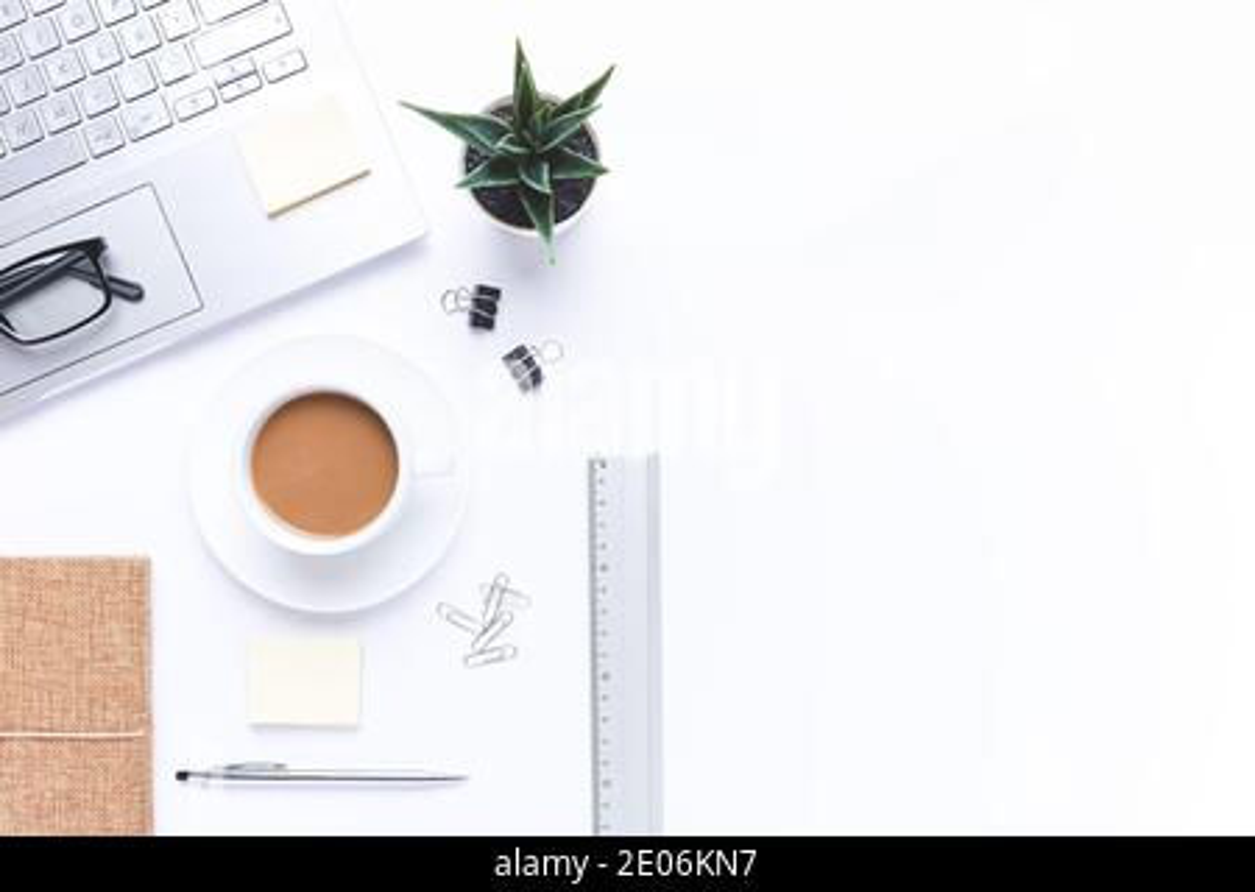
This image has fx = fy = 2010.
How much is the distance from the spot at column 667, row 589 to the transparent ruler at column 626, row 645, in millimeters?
35 mm
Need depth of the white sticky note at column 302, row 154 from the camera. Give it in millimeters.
954 mm
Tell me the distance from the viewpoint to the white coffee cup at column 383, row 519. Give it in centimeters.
93.5 cm
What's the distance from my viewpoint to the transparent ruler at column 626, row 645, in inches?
38.5 in
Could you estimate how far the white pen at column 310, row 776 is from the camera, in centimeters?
98.5 cm
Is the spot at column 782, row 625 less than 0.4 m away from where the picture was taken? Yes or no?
no
